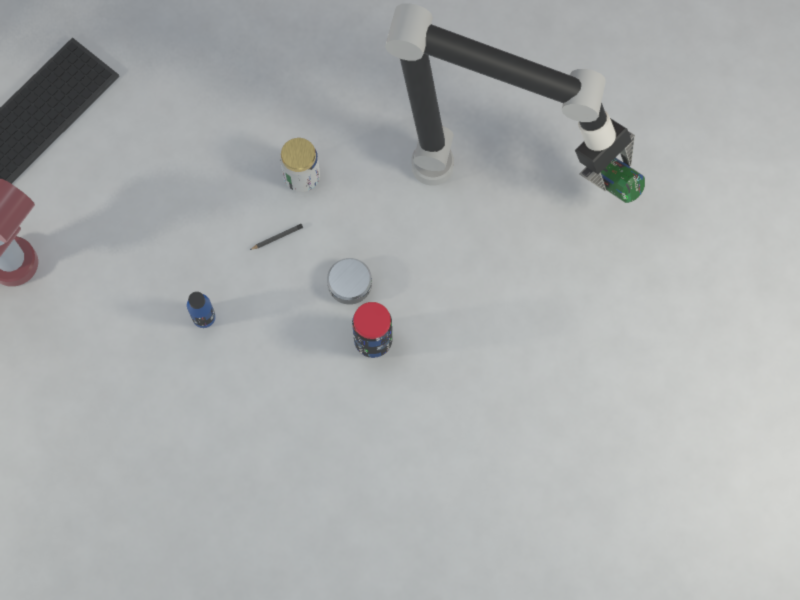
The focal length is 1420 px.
The range from the camera to the bottle seen at <200, 310> is 8.6 feet.
The range from the camera to the pencil seen at <277, 236> is 9.0 feet.
The range from the camera to the jar seen at <372, 329> is 8.4 feet.
The range from the camera to the point at <239, 580> is 8.4 feet.
